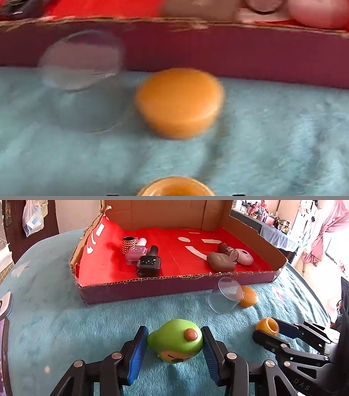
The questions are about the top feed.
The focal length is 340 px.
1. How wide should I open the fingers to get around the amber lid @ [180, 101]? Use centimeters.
3.9
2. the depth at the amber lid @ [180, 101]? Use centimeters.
14.6
